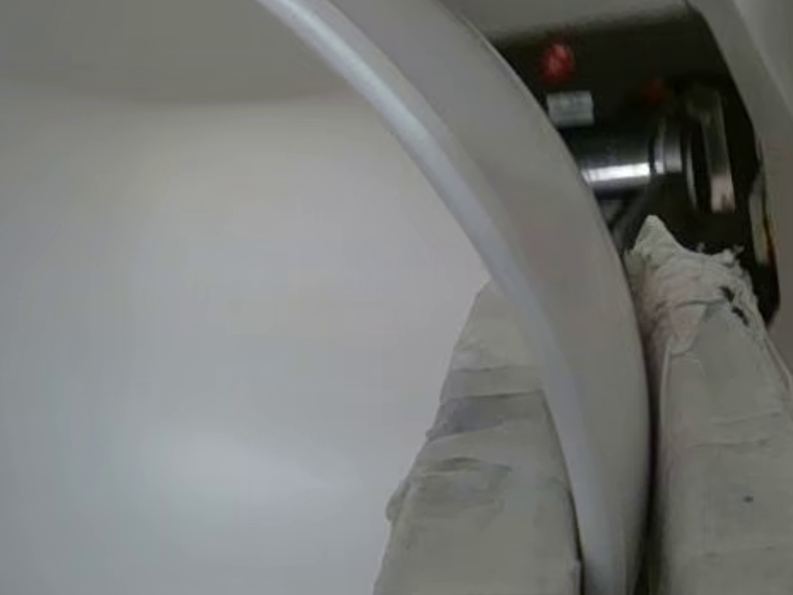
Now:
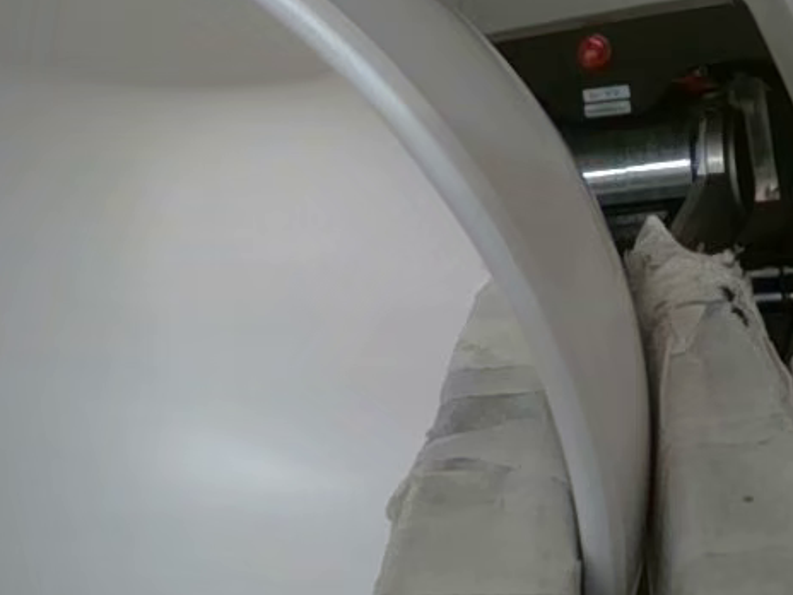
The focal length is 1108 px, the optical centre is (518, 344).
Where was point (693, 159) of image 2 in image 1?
[651, 168]
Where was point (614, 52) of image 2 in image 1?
[577, 62]
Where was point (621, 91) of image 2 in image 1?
[584, 100]
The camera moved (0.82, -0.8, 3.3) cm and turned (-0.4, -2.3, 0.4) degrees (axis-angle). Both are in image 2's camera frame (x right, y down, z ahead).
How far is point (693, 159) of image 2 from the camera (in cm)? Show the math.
Match in image 1: (651, 168)
Lens distortion: small
Corrected for the turn = (651, 168) rotated by (0.4, 2.3, -0.4) degrees = (695, 158)
Shift in x = 695 - 693 = 2 px, too small to triangulate
Depth ≈ 102.4 cm
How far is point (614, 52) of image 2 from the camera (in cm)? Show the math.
Match in image 1: (577, 62)
Lens distortion: small
Corrected for the turn = (577, 62) rotated by (0.4, 2.3, -0.4) degrees = (620, 52)
Shift in x = 620 - 614 = 6 px, too small to triangulate
Depth ≈ 95.1 cm
